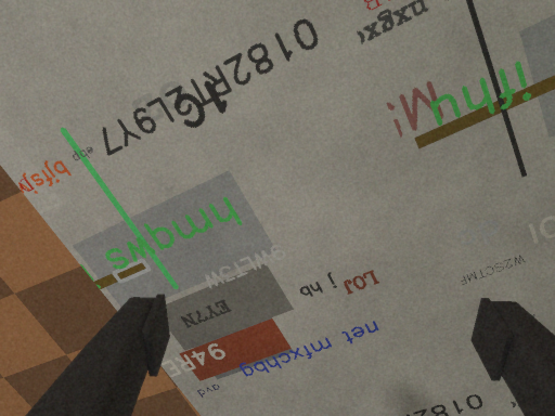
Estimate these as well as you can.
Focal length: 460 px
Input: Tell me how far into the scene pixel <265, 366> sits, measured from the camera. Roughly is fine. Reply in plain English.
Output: Pixel <265, 366> has a depth from the camera of 22 centimetres.
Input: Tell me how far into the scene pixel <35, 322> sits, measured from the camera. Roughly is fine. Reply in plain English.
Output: Pixel <35, 322> has a depth from the camera of 21 centimetres.
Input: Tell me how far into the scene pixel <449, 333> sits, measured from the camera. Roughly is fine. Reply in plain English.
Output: Pixel <449, 333> has a depth from the camera of 20 centimetres.
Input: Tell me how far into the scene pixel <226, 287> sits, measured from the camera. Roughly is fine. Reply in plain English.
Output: Pixel <226, 287> has a depth from the camera of 20 centimetres.
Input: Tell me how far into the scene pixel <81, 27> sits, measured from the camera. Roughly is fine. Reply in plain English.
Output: Pixel <81, 27> has a depth from the camera of 15 centimetres.
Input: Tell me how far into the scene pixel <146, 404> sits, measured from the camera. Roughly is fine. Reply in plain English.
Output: Pixel <146, 404> has a depth from the camera of 23 centimetres.
